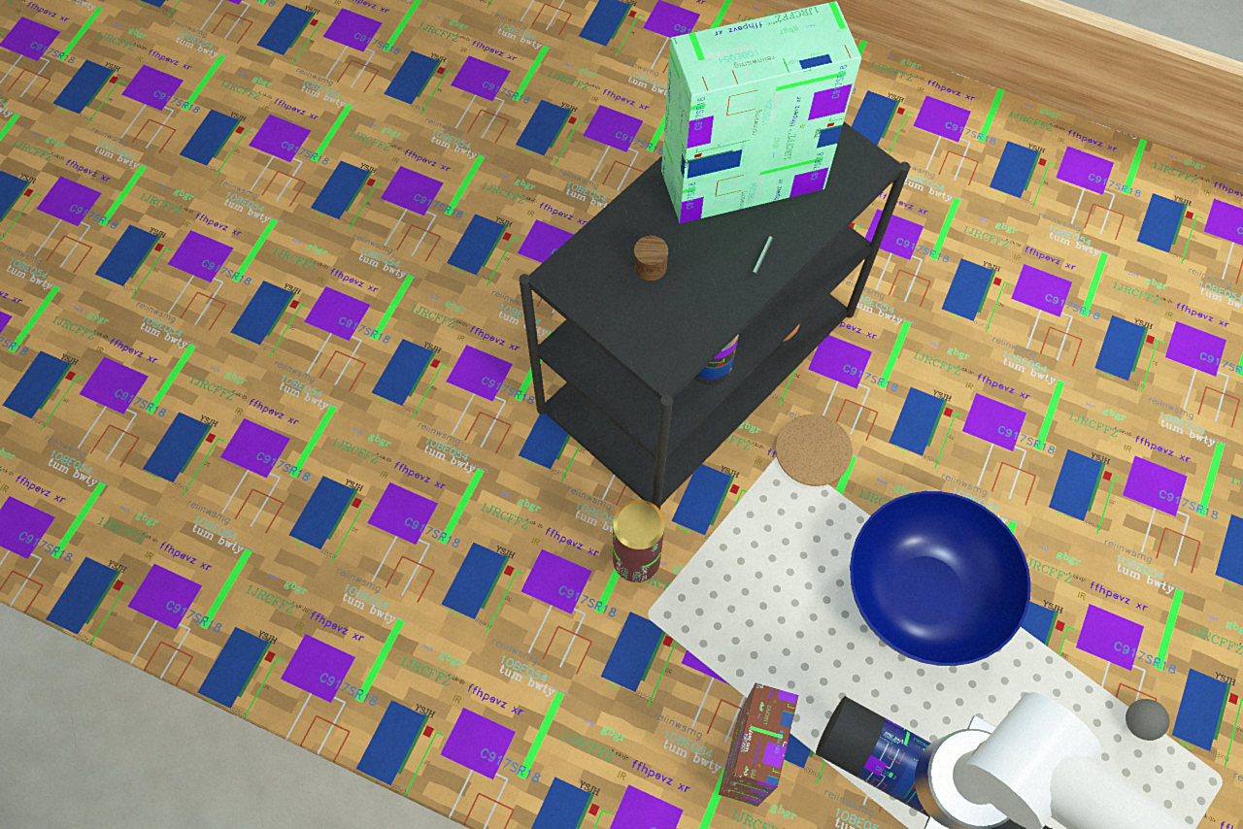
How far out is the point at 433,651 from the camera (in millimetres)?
1354

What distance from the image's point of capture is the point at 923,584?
1.38 meters

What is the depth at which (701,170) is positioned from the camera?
3.704ft

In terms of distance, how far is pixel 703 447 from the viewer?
1.44m

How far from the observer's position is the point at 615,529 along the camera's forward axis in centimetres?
127.3

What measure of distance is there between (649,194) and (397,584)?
515 millimetres

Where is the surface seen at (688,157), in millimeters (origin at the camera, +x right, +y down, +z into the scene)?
(60, -227, 1105)

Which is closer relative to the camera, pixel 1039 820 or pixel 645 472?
pixel 1039 820

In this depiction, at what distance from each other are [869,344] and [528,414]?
41.8 cm

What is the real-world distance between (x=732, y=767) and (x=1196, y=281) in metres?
0.87

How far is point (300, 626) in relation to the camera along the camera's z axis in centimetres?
136.4

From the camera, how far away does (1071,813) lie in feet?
2.87

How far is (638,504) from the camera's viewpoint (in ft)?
4.20

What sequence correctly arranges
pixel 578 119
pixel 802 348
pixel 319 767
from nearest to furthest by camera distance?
pixel 802 348 → pixel 578 119 → pixel 319 767

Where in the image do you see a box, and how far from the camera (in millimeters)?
(755, 110), 1067 millimeters

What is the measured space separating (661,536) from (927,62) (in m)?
0.81

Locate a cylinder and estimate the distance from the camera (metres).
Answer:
[651,257], 1.156 metres

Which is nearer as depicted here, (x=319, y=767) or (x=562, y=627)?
(x=562, y=627)

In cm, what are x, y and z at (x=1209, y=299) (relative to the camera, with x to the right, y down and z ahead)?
(72.2, -14.1, 153.3)
